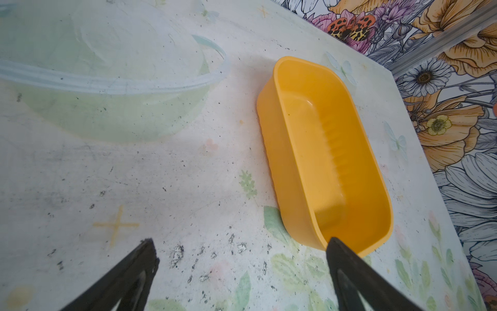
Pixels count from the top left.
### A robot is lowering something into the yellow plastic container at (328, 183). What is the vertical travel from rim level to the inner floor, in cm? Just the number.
6.5

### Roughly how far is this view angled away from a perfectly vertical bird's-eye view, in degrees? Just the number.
34

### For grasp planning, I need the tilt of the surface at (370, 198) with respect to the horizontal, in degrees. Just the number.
89

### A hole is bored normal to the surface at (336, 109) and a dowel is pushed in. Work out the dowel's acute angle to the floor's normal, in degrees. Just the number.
87

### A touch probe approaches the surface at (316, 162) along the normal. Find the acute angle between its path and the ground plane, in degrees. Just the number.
89

